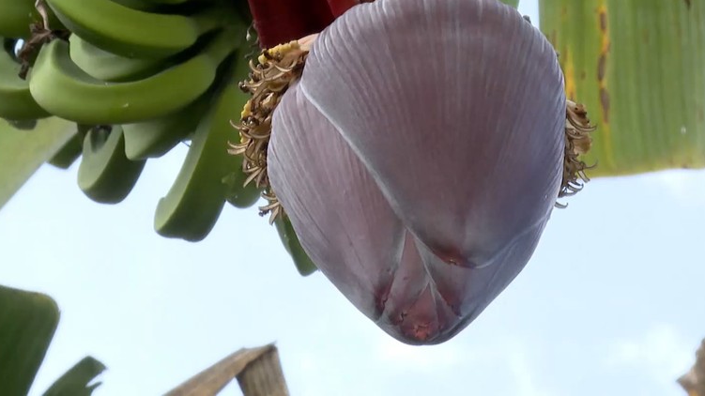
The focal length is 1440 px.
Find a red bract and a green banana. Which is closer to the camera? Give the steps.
Red bract: pixel (417, 150), depth ≈ 66.9 cm
Green banana: pixel (121, 97), depth ≈ 89.6 cm
Comparison: 66.9 < 89.6
Closer to the camera: red bract
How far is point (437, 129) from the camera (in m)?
0.67
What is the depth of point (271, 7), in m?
0.78
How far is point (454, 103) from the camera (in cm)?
67.2
